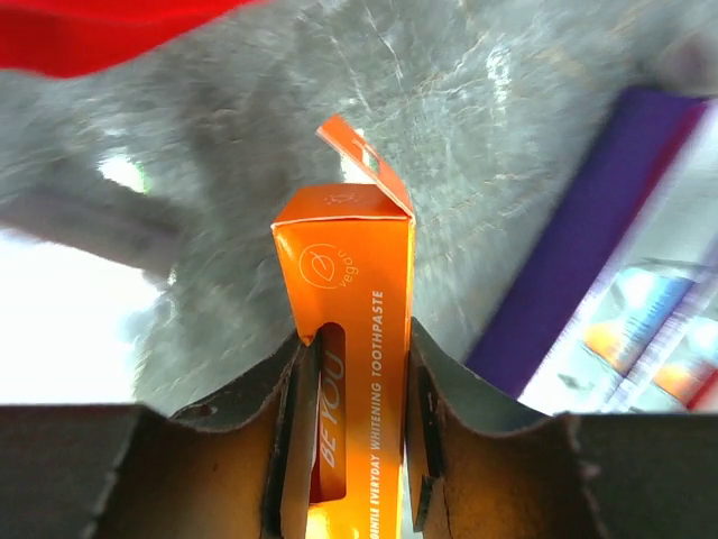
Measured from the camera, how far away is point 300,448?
0.301 ft

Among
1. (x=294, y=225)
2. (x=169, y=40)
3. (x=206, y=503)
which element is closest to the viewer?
(x=206, y=503)

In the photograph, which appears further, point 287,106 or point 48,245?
point 287,106

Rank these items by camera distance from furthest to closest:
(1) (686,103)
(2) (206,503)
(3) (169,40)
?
(1) (686,103) > (3) (169,40) > (2) (206,503)

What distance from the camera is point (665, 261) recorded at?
17.2 centimetres

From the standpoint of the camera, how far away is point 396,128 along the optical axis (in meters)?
0.156

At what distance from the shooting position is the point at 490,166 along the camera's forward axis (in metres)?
0.175

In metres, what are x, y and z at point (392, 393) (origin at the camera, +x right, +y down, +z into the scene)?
(0.007, 0.030, 0.108)

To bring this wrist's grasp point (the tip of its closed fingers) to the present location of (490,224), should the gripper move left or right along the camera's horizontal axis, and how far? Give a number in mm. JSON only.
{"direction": "right", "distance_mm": 55}

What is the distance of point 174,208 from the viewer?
143 millimetres

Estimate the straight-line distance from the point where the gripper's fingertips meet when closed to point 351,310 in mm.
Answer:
48

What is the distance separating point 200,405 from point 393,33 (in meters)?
0.127

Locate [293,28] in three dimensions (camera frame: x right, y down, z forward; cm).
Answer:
(-2.2, -7.4, 13.3)

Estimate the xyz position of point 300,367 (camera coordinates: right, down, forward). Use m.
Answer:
(-0.014, 0.021, 0.097)

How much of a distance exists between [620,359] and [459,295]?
0.240 feet

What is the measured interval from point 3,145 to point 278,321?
10.1 cm

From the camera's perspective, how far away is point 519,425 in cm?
6.3

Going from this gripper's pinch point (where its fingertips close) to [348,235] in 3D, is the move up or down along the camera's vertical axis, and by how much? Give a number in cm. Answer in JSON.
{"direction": "up", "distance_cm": 2.6}

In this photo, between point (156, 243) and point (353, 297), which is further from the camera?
point (156, 243)

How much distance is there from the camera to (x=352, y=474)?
118mm

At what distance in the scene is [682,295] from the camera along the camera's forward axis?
182 millimetres

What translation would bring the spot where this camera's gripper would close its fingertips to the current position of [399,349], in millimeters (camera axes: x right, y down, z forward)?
(10, 0, -44)

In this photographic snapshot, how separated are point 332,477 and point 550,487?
0.314 feet

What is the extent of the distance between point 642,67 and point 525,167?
6.3 centimetres

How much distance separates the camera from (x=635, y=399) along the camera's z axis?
201 millimetres

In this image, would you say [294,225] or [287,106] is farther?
[287,106]

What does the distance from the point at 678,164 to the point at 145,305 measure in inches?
7.00
